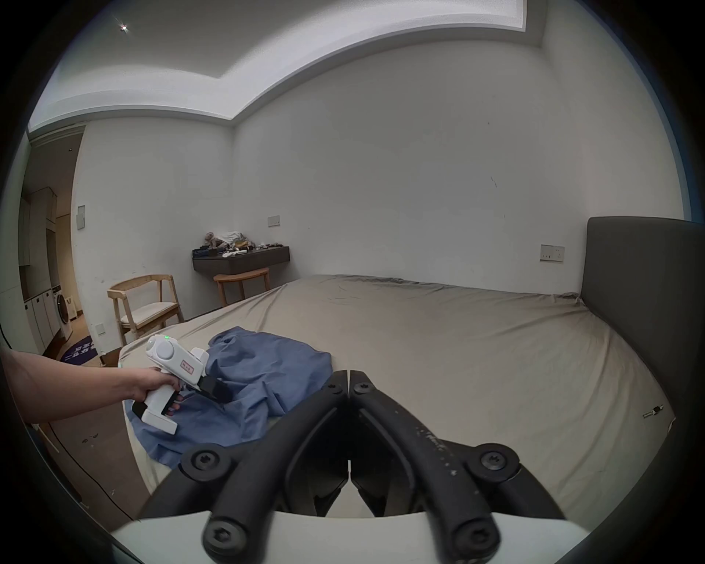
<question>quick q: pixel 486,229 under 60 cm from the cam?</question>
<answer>no</answer>
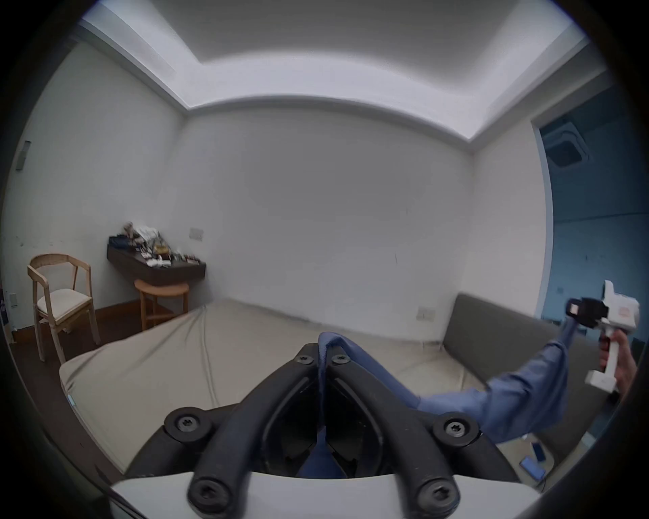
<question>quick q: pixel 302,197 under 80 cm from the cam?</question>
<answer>no</answer>
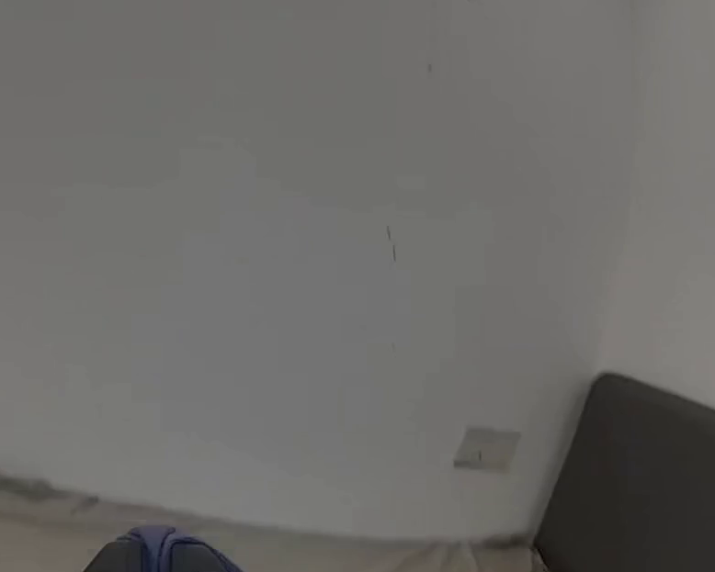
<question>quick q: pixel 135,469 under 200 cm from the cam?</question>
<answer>yes</answer>
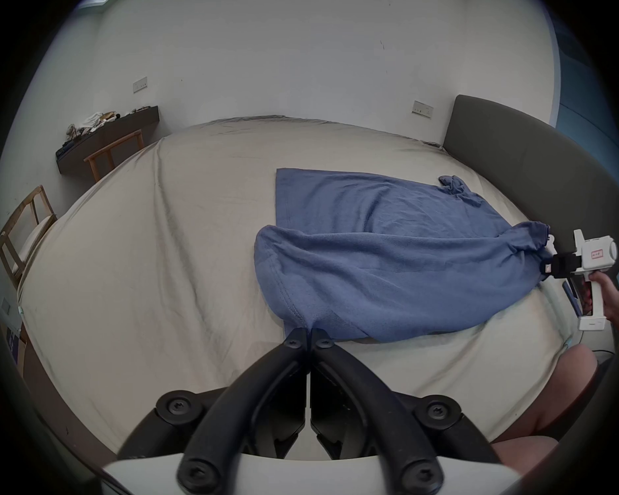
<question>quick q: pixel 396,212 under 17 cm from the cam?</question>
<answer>no</answer>
